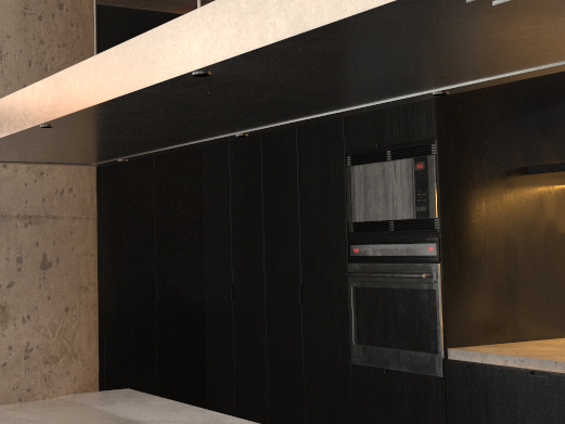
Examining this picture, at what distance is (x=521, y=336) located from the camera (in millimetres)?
4893

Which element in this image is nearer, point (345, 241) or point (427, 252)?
point (427, 252)

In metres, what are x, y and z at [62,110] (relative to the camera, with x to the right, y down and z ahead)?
(-0.43, -0.20, 1.85)

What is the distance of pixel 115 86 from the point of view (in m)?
1.65

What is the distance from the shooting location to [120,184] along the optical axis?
20.0 feet

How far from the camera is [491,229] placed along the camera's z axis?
4817 mm

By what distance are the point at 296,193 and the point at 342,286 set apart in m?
0.65

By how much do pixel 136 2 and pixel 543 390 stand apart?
3907mm

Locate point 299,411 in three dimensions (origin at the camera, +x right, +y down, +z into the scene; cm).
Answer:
(9, 113, 552)

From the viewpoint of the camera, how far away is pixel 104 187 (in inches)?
237

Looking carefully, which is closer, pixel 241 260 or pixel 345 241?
pixel 345 241

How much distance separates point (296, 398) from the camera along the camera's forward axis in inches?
218

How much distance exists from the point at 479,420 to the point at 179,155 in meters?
2.79

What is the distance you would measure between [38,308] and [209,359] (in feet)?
10.8

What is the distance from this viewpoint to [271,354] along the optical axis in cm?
575

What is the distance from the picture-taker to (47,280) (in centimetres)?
316

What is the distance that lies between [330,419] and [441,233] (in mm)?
1310

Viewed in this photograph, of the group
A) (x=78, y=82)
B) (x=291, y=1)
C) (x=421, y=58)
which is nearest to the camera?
(x=291, y=1)

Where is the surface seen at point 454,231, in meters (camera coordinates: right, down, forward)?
(0.81, 0.09, 4.68)

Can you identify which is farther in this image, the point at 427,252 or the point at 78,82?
the point at 427,252

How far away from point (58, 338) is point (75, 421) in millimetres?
515

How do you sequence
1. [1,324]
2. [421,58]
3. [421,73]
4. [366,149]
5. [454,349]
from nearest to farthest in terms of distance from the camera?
[421,58], [421,73], [1,324], [454,349], [366,149]

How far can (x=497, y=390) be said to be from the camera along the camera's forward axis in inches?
171
